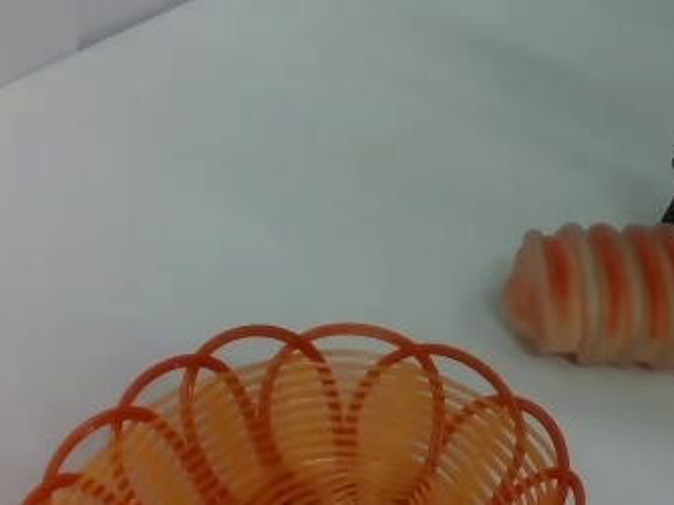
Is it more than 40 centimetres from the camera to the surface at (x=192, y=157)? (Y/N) Y.
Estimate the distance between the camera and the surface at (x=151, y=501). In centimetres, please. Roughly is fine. Approximately 34 centimetres.
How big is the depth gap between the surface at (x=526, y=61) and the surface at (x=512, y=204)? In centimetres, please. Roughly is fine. Approximately 12 centimetres.
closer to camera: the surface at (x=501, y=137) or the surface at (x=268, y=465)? The surface at (x=268, y=465).
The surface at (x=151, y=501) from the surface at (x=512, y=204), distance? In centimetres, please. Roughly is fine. Approximately 26 centimetres.
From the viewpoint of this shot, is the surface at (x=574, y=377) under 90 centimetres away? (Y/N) Y.
